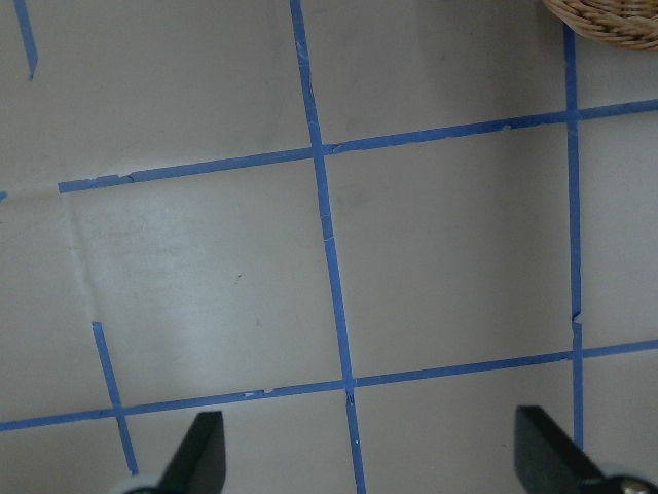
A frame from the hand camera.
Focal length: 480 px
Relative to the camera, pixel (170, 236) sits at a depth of 46.2 cm.
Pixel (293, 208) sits 45.6 cm from the camera.
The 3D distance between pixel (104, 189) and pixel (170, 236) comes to 7.4 cm.
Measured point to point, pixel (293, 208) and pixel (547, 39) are 27.3 cm apart.
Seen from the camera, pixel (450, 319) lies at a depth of 48.1 cm.
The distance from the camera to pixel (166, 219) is 45.8 cm.
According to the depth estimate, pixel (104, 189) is 45.2 cm from the camera.
